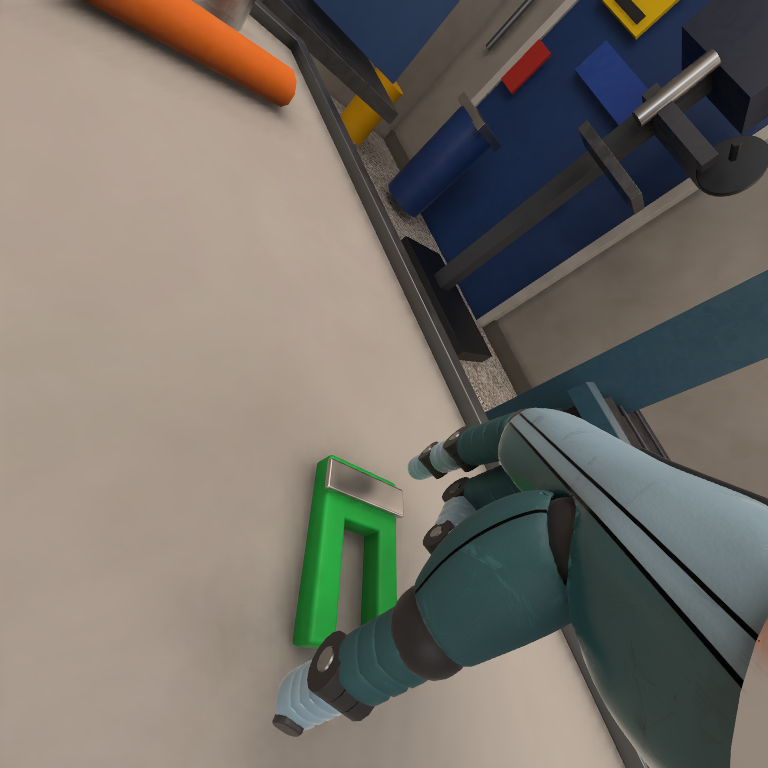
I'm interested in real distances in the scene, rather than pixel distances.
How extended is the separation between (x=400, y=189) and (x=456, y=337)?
1399 millimetres

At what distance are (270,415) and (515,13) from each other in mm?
4492

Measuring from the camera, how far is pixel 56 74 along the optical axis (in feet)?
0.599

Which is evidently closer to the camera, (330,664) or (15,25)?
(330,664)

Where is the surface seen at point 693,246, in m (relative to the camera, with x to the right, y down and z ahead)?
(2.065, -0.917, 2.529)

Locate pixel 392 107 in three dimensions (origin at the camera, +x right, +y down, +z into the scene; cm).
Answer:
(3.8, -124.0, 170.1)

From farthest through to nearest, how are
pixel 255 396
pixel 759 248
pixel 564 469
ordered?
pixel 759 248
pixel 255 396
pixel 564 469

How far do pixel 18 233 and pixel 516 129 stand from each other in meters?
3.885

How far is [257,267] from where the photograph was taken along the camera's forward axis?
221 millimetres

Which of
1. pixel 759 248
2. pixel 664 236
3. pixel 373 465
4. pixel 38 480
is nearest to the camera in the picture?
pixel 38 480

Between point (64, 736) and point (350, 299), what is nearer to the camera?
point (64, 736)

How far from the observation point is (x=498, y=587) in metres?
0.071

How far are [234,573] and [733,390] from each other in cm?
321.4

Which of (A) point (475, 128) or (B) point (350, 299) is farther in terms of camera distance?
(A) point (475, 128)

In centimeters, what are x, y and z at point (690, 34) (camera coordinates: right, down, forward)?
(147.5, -168.2, 182.5)

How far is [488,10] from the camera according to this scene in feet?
10.912

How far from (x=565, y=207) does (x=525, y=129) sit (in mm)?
793

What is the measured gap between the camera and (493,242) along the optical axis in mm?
2550

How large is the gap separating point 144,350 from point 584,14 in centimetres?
420.2

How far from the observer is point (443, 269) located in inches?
109.57

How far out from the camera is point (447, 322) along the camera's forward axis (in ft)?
8.510

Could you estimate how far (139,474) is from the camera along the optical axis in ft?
0.415

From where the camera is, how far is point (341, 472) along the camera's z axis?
0.171m
